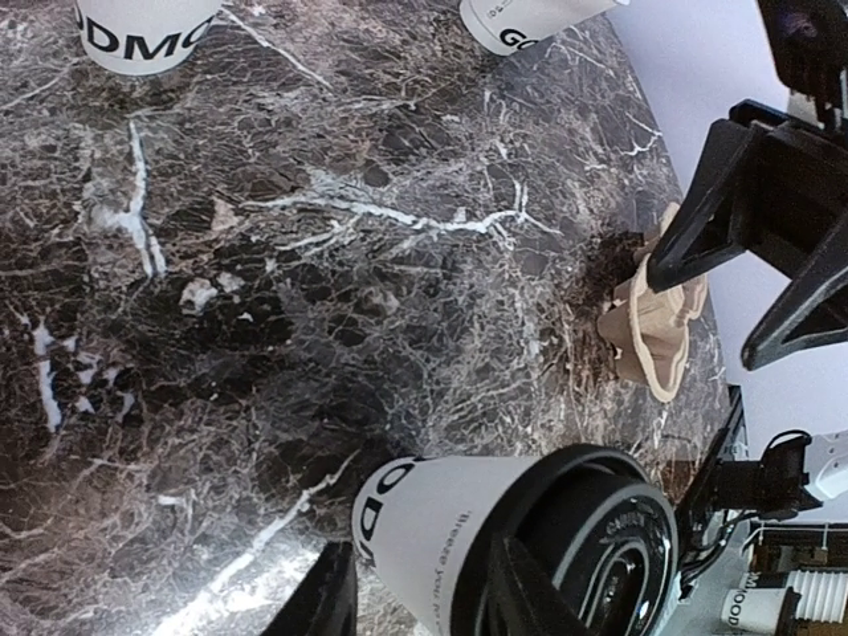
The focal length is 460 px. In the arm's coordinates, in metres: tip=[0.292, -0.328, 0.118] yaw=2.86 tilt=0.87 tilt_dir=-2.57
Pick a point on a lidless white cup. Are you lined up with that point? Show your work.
Lidless white cup: at (130, 36)
Where the gripper would land if lowered vertically: (268, 491)
Offset right in the picture ≈ -0.087 m
Offset up in the picture ≈ 0.170 m
Picture right, in the arm's axes = (cos(yaw), sin(yaw)) = (cos(2.86), sin(2.86)) = (-0.961, 0.278)
Picture up, in the arm's axes = (-sin(yaw), cos(yaw)) = (-0.278, -0.961)
Move = offset right × picture right + offset up × picture up = -0.087 × (-0.961, 0.278) + 0.170 × (-0.278, -0.961) = (0.036, -0.188) m
Goal = tip + move = (0.292, -0.328) + (0.036, -0.188) = (0.328, -0.516) m
Distance to move = √(0.036² + (-0.188)²) = 0.191 m
Lined up (within 0.02 m)? 0.191 ≥ 0.02, so no
